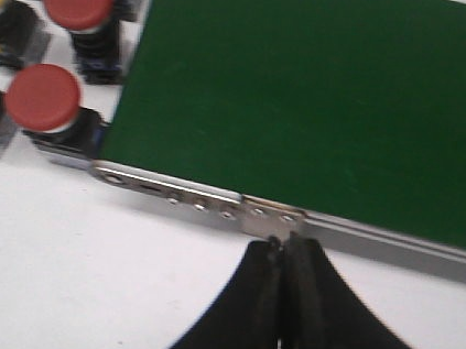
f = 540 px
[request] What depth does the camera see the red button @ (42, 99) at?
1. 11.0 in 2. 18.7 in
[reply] 1
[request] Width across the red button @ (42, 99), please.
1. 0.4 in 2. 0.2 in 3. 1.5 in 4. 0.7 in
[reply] 3
